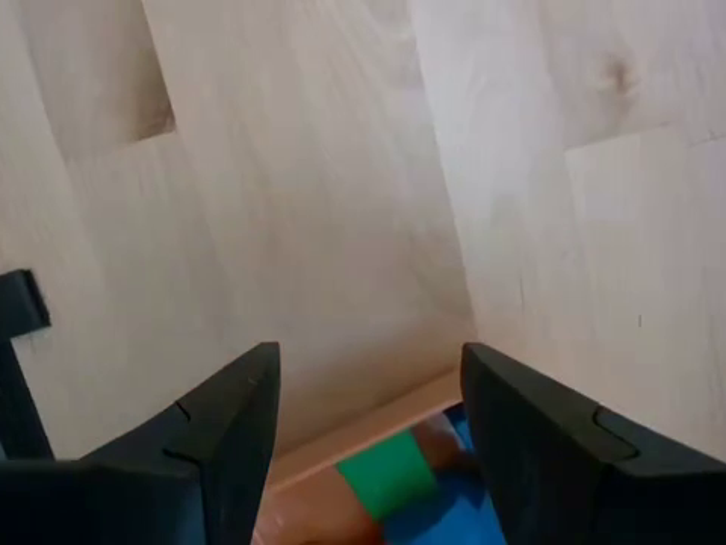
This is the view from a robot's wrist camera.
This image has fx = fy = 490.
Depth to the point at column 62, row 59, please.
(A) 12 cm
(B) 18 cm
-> B
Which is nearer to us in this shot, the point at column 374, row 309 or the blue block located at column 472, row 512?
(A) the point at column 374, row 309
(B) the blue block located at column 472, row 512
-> B
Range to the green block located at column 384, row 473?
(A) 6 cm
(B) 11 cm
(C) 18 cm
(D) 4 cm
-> C
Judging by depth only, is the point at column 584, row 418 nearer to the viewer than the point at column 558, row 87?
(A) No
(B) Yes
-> B
